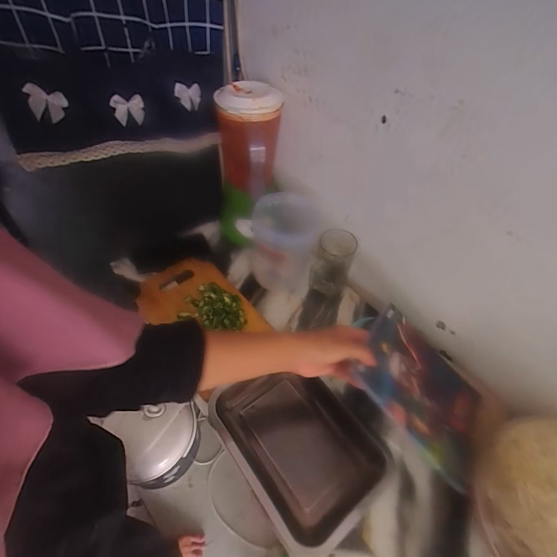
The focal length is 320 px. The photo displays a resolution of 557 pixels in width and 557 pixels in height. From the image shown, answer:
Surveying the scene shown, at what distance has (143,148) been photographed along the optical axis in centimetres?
63.1

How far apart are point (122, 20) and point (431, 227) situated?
1.965ft

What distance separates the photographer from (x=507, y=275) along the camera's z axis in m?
0.571

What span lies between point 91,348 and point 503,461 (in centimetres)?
48.0

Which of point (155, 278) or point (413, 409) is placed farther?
point (155, 278)

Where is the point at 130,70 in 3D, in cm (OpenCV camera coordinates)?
(-24.5, -34.4, 53.1)

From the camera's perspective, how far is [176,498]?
1.038m

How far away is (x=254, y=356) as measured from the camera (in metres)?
0.392

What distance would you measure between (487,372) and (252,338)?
49.5cm

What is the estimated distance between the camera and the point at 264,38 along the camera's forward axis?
1.925 feet

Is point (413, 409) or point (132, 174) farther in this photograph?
point (132, 174)

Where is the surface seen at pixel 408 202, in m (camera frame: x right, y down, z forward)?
(0.230, -0.135, 0.568)

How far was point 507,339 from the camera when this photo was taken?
0.592m

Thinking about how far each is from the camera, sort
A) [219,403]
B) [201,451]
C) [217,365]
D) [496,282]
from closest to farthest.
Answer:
[217,365]
[219,403]
[496,282]
[201,451]

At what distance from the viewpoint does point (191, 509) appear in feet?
3.376

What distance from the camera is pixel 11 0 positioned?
1.335ft

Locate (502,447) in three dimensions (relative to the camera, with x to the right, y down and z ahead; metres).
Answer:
(0.284, 0.215, 0.407)

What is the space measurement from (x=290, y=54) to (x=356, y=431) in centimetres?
74.8

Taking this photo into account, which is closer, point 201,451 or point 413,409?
point 413,409

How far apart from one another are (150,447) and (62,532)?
2.554 ft

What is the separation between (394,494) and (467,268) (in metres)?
0.401

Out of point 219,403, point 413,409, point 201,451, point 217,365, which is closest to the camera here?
point 217,365

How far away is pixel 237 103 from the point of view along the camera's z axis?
0.537 meters
